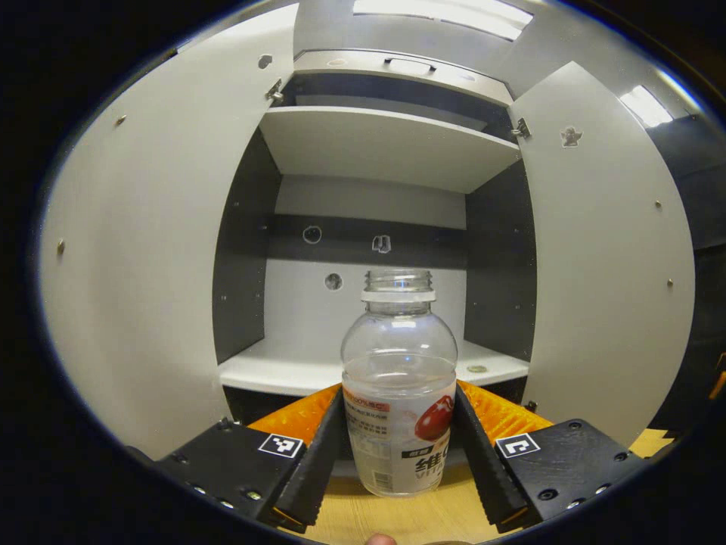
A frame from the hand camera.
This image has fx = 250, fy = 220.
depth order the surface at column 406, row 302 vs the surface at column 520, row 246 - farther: the surface at column 520, row 246
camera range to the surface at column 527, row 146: 0.296 metres
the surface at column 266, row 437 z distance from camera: 0.072 metres
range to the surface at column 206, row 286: 0.228 metres
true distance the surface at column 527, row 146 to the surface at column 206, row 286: 0.532 metres
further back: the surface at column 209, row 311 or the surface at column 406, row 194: the surface at column 406, row 194
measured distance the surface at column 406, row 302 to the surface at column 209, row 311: 0.234 metres
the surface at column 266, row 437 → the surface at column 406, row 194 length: 0.574 metres
